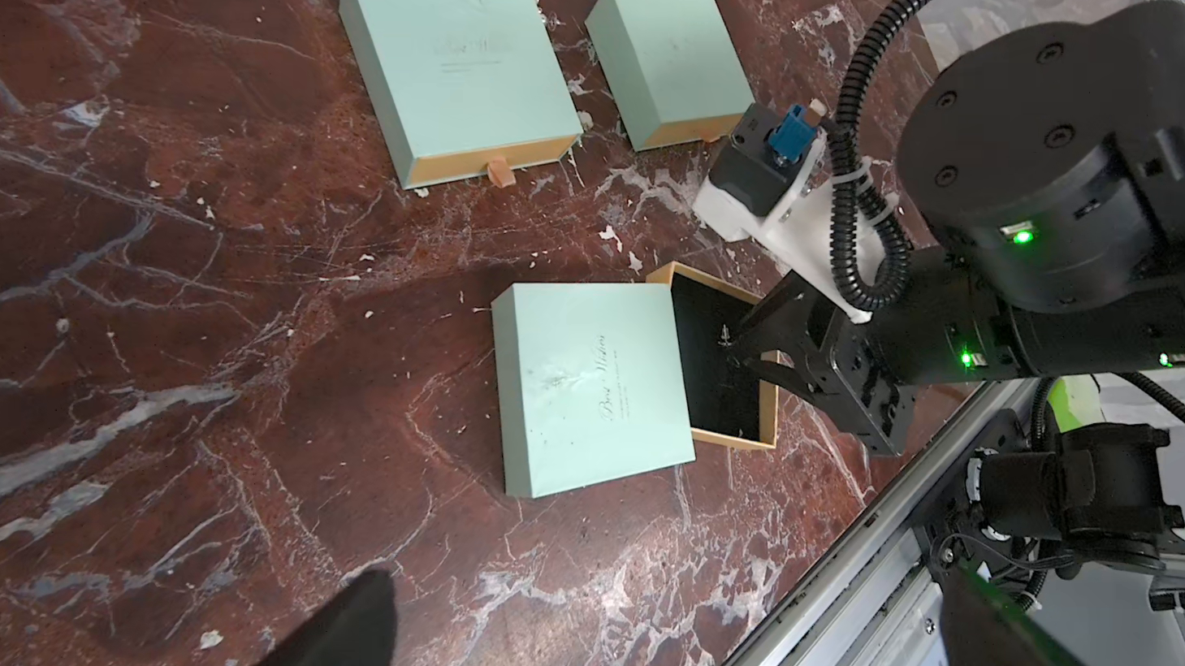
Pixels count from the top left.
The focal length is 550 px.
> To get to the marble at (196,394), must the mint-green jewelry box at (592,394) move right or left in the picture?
left
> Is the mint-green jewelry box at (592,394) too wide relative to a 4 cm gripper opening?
yes
